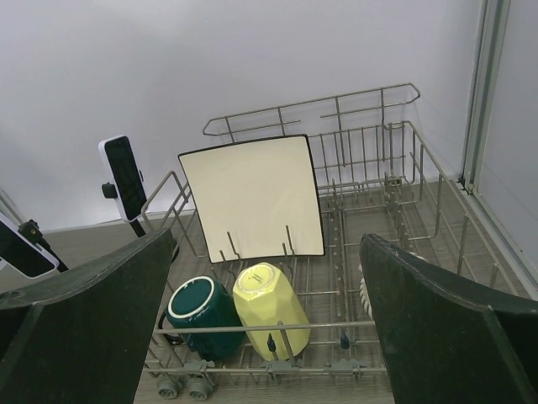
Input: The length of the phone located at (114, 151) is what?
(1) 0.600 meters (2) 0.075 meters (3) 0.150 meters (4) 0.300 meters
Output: 3
